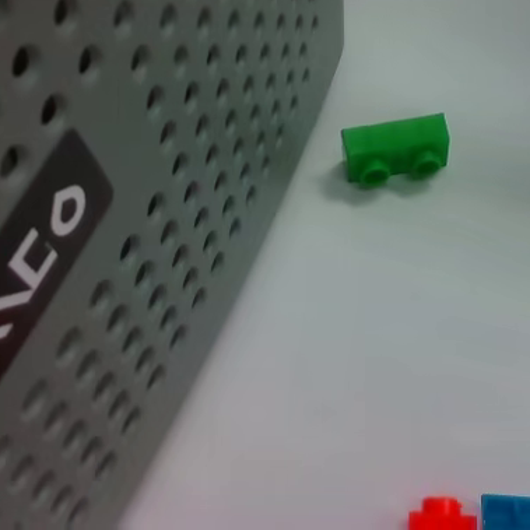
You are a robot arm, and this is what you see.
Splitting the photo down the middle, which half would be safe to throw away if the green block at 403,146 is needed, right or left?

left

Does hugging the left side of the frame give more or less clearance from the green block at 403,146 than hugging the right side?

more

